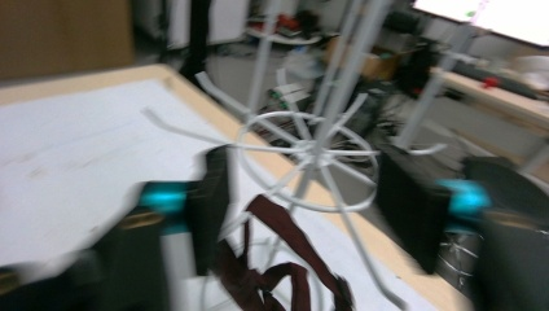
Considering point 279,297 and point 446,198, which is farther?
point 279,297

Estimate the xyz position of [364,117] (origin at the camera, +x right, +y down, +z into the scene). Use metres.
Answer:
(0.549, -0.230, 1.716)

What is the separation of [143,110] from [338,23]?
3264 millimetres

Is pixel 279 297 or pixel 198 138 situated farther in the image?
pixel 198 138

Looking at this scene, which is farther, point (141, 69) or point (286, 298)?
point (141, 69)

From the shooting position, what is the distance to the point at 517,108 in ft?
3.455

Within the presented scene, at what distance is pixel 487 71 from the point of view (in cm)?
129.0

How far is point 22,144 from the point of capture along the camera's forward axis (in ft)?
1.309

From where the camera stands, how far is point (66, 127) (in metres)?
0.443

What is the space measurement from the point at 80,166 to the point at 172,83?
0.307m

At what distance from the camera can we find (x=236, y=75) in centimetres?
231.4

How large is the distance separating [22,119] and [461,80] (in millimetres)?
1380

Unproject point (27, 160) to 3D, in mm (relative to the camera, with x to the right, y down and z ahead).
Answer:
(-336, 7, 380)

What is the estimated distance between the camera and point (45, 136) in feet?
1.378

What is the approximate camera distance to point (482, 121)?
151.7cm

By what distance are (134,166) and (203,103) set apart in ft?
0.773

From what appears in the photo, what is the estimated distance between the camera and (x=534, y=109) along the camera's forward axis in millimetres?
1056

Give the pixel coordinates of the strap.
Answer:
[298, 236]
